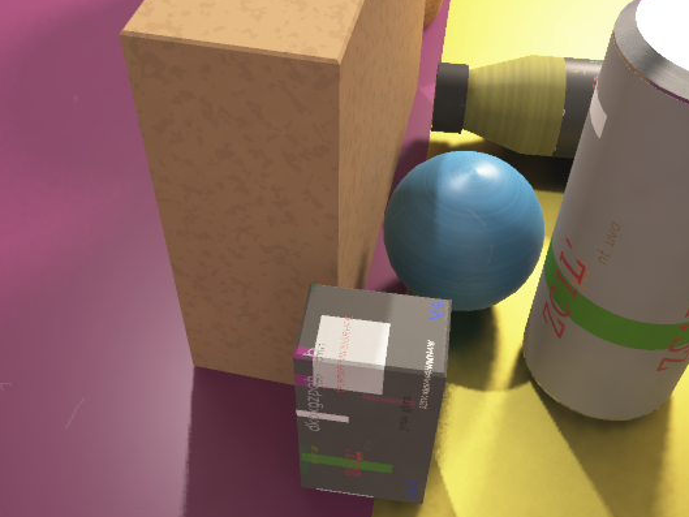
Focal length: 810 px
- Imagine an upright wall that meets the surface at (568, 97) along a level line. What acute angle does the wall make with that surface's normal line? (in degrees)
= 41
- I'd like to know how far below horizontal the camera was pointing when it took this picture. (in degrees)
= 49
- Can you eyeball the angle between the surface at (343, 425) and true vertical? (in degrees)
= 0
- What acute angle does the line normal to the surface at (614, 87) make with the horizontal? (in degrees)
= 0
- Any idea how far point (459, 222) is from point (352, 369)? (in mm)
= 80
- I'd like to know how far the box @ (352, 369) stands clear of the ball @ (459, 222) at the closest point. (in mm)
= 39
